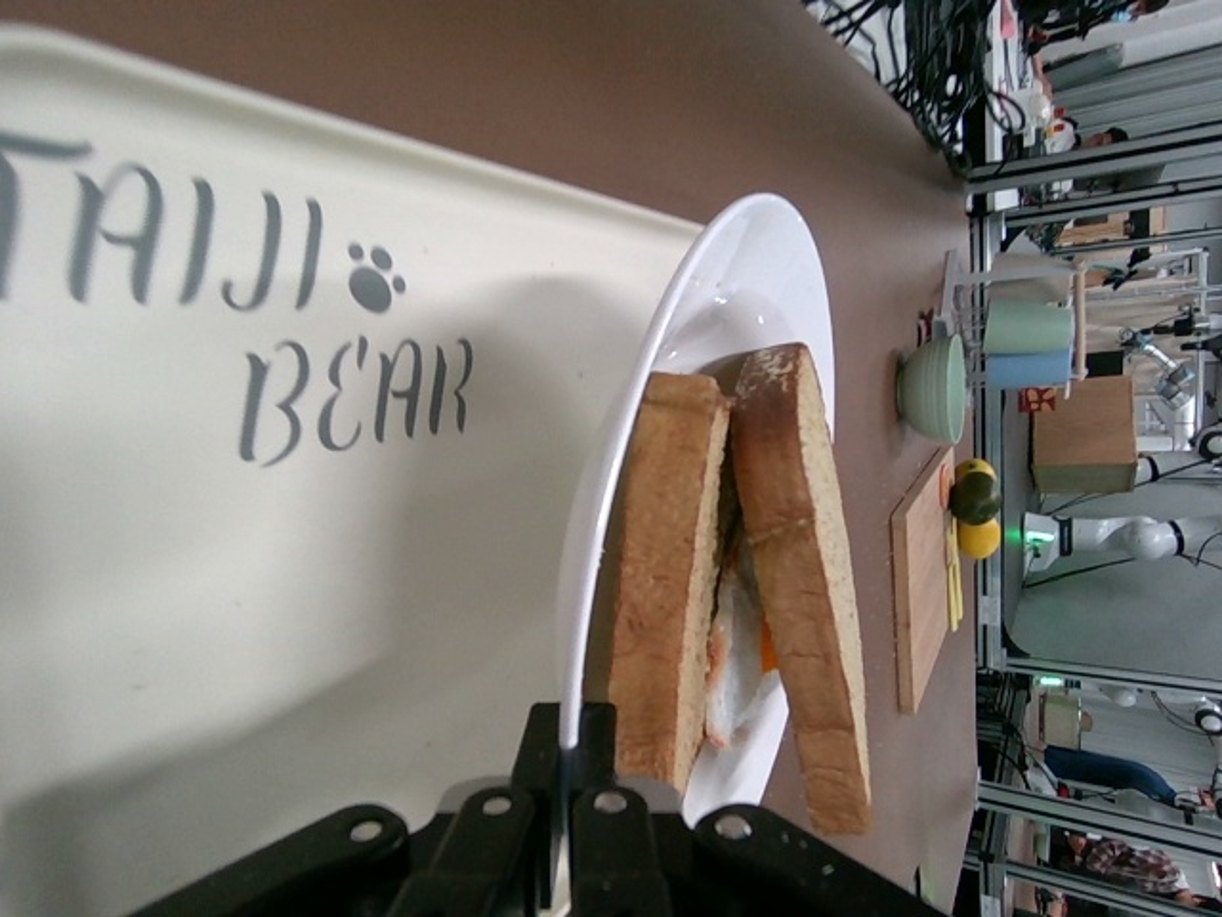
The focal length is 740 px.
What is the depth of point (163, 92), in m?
0.158
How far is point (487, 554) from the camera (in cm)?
24.7
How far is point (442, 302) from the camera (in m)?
0.230
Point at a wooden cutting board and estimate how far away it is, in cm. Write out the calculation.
Pixel: (919, 520)
Endpoints: (917, 708), (923, 471)
Apparent span = √((923 − 917)² + (708 − 471)²) = 237 px
Actual span ≈ 27.5 cm
Depth = focal length × actual span / apparent span = 740 × 27.5 / 237 = 85.9 cm
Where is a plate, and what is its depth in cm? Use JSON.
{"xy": [749, 291], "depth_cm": 22.7}
